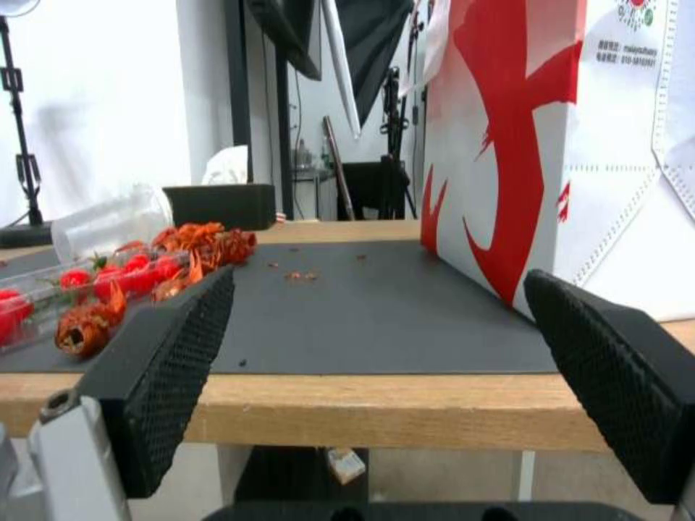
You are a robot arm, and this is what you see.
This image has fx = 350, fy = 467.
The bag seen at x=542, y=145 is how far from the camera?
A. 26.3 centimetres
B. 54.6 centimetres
A.
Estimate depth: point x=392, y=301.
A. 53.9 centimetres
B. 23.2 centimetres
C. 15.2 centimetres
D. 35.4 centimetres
D.
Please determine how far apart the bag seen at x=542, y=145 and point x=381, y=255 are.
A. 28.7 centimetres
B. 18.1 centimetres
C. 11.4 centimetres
A.
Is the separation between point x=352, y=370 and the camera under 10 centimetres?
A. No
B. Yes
A.
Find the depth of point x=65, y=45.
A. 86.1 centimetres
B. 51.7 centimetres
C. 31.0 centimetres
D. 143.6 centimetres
A.
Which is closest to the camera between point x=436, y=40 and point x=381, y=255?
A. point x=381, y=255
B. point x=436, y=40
B.
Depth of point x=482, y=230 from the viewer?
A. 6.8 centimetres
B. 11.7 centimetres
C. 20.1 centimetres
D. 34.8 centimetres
D.
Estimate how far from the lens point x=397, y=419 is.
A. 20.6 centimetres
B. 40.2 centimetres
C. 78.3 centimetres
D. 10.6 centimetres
A.
